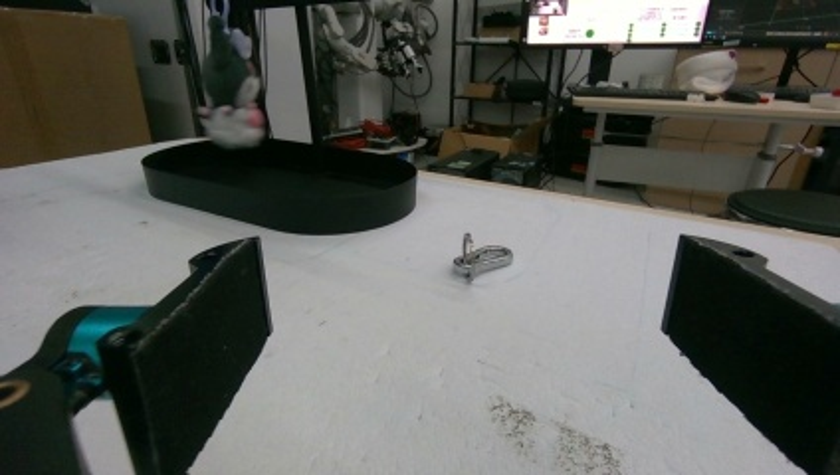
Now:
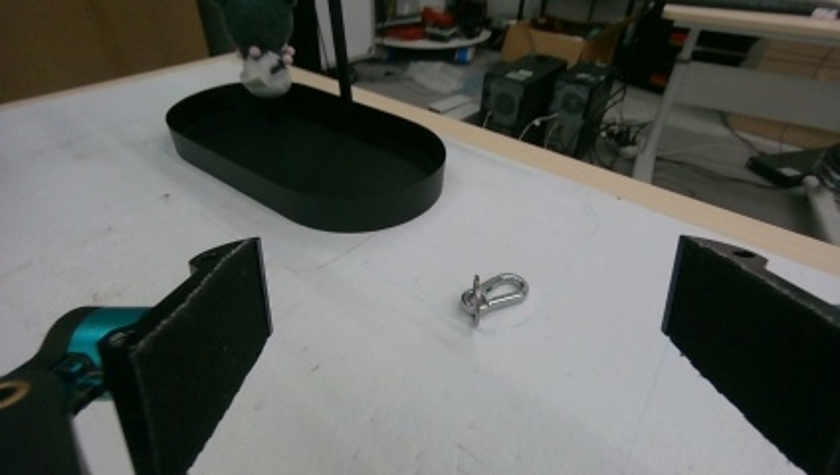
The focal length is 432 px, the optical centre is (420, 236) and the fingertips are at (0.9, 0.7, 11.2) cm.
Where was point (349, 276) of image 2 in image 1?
[342, 261]
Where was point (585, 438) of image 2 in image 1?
[594, 344]
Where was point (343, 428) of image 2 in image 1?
[361, 361]
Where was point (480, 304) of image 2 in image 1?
[473, 264]
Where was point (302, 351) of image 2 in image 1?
[306, 312]
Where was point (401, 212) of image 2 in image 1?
[383, 214]
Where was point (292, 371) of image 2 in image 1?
[299, 326]
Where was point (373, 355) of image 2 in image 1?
[378, 309]
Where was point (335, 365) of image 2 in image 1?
[342, 319]
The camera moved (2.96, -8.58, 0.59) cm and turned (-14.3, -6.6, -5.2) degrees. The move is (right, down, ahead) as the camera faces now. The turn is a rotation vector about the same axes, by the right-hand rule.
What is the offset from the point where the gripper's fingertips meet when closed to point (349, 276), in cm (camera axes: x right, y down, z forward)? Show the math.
Match in image 1: (342, 261)
Lens distortion: small
Without the rotation = (342, 261) rotated by (14.3, 6.6, 5.2) degrees = (395, 148)
Disparity in y = 148 - 276 = -128 px
Pixels from centre = 148 - 236 = -88 px
Depth = (focal length * move down - pixels from centre * move ahead) / disparity = (432 * (-8.58) - (-88) * 0.59) / (-128) = (-3706.56 - (-51.92)) / (-128) = -3654.64 / (-128) = 28.6 cm
Right of the camera = (x - centre x) * depth / focal length = (349 - 420) * 28.6 / 432 = -4.7 cm
Down from the camera = (y - centre y) * depth / focal length = (276 - 236) * 28.6 / 432 = 2.6 cm
From the fingertips = (right, down, depth) - fingertips = (-4.7, 2.6, 28.6) - (0.9, 0.7, 11.2) = (-5.6, 1.9, 17.4) cm
Would the fingertips close on that exact spot? no
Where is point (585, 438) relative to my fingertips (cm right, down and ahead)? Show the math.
Match in image 1: (594, 344)
Lens distortion: small
Without the rotation = (594, 344) rotated by (14.3, 6.6, 5.2) degrees = (641, 254)
Disparity in y = 254 - 438 = -184 px
Pixels from centre = 254 - 236 = 18 px
Depth = (focal length * move down - pixels from centre * move ahead) / disparity = (432 * (-8.58) - 18 * 0.59) / (-184) = (-3706.56 - 10.62) / (-184) = -3717.18 / (-184) = 20.2 cm
Right of the camera = (x - centre x) * depth / focal length = (585 - 420) * 20.2 / 432 = 7.7 cm
Down from the camera = (y - centre y) * depth / focal length = (438 - 236) * 20.2 / 432 = 9.4 cm
From the fingertips = (right, down, depth) - fingertips = (7.7, 9.4, 20.2) - (0.9, 0.7, 11.2) = (6.8, 8.7, 9.0) cm
Would the fingertips close on that exact spot? no
